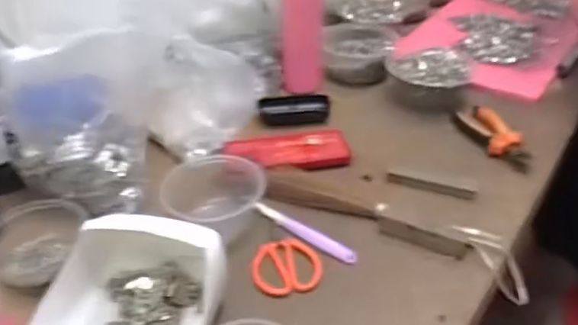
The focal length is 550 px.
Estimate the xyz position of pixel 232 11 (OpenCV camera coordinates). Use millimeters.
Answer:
(-91, -240, 878)

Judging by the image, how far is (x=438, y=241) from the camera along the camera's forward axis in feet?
1.946

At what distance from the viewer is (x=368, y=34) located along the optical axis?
95.4cm

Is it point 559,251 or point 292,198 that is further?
point 559,251

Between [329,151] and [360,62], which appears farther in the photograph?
[360,62]

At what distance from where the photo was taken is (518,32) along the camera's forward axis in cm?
100.9

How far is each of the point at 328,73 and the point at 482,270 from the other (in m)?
0.442

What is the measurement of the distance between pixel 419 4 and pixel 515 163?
1.588 feet

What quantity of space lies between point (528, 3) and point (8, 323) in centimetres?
105.1

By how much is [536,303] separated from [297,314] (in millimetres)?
917

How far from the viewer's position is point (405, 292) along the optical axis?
556 millimetres

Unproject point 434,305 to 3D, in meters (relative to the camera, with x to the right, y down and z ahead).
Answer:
(0.143, 0.141, 0.543)

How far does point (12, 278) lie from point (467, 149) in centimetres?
56.8

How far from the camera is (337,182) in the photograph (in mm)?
689

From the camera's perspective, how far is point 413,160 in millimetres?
724

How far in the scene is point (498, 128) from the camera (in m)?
0.763

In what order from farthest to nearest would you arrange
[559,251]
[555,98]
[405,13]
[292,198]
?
[559,251] → [405,13] → [555,98] → [292,198]

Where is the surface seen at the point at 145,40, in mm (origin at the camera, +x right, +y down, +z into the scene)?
(-187, -159, 718)

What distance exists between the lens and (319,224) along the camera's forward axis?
641 millimetres

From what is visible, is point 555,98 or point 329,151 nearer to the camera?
point 329,151

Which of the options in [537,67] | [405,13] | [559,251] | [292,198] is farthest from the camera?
[559,251]

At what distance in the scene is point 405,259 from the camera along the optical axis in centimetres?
59.0

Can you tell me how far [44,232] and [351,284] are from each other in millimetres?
360
